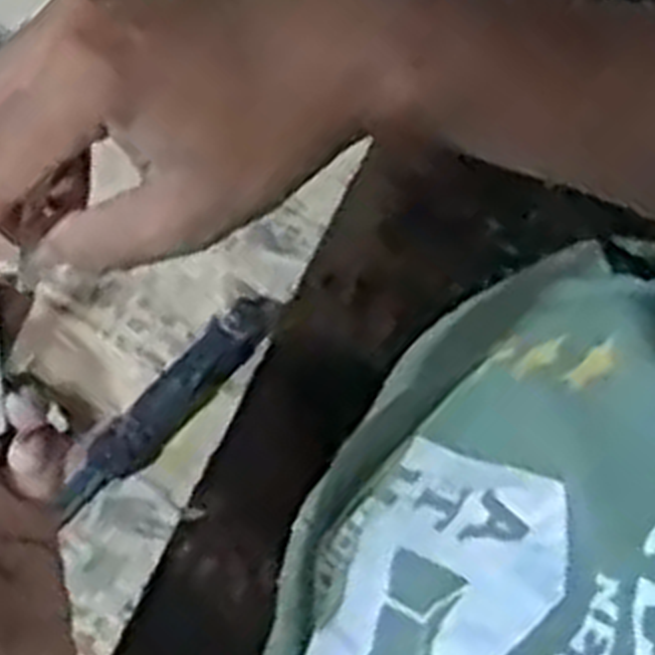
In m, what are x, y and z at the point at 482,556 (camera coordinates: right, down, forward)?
(0.043, 0.064, 0.416)

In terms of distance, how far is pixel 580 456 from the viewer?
409mm

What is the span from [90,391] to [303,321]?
2.685ft

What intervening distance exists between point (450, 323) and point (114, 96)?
0.390m

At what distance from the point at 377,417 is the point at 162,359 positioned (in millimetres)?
110

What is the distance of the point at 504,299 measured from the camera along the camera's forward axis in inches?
28.99

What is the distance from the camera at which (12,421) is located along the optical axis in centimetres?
42.5

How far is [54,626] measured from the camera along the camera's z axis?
0.452 m

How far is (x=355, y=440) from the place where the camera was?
0.689 meters

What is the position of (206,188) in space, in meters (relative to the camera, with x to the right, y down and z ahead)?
(-0.033, -0.038, 0.387)

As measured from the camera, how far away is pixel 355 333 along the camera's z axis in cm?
153.3

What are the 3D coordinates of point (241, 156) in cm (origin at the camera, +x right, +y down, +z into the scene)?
(-2.3, -4.7, 38.6)

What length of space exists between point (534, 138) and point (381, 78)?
2.55 inches

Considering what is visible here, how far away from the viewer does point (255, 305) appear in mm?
717

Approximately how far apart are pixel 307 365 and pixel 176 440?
0.830 metres

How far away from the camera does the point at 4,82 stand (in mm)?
386

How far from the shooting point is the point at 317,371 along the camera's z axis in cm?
153.6
